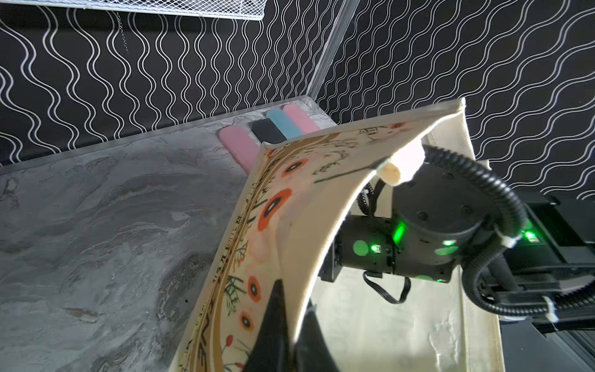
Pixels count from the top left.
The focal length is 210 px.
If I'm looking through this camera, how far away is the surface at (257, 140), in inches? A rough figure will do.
I'd say 25 in.

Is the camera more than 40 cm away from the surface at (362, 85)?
Yep

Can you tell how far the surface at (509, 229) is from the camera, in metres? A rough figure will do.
It's 0.14 m away.

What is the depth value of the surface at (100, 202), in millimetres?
It's roughly 402 mm from the lens.

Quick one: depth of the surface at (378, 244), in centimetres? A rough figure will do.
About 21 cm.

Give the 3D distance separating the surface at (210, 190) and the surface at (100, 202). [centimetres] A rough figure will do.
Close to 20 cm.

